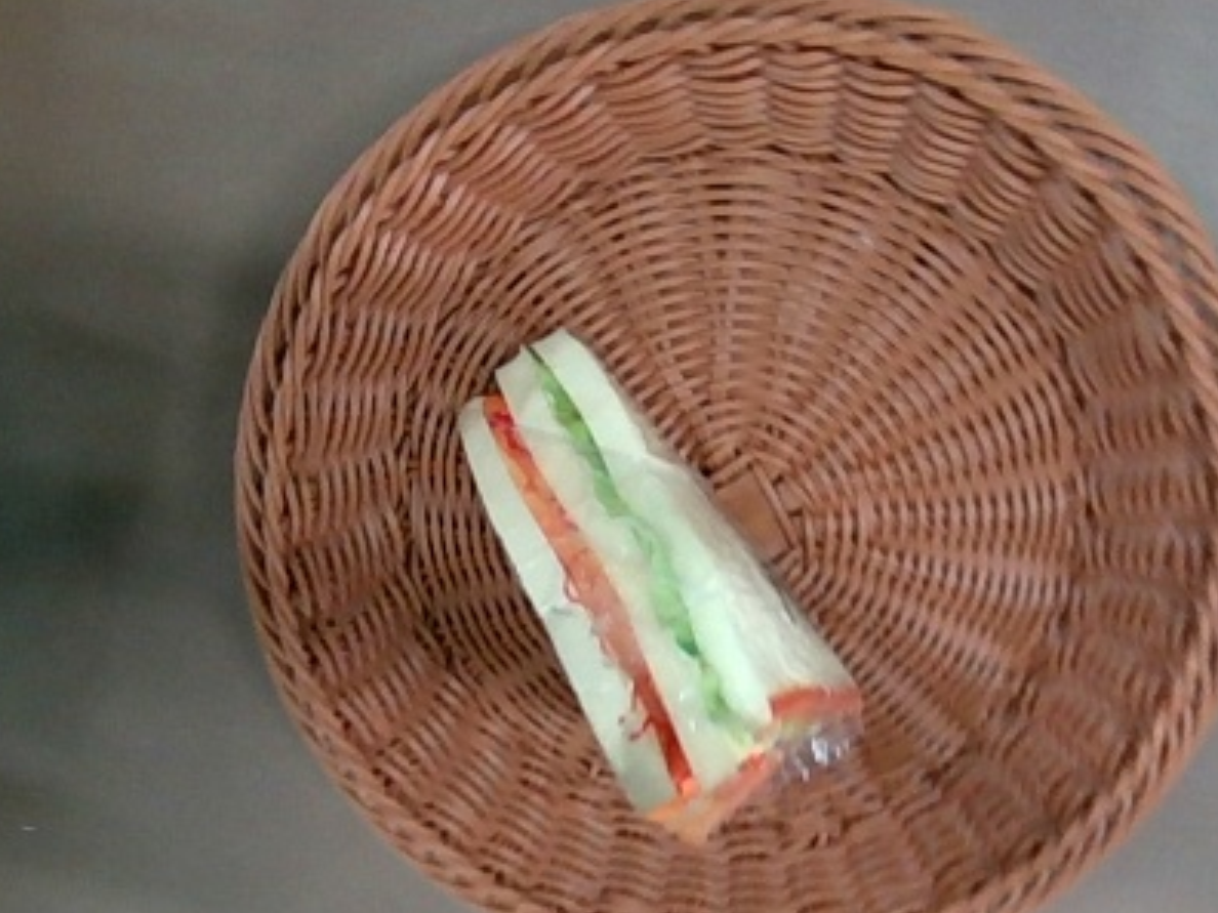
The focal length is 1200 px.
(1) Suppose a drawer is sized exactly for the basket at (x=899, y=287). Could the sandwich go in it?
Solution: Yes.
(2) If a robot planned a grasp for the sandwich assuming it was the size of the basket at (x=899, y=287), would it underestimate or overestimate the object's width?
Solution: Overestimate.
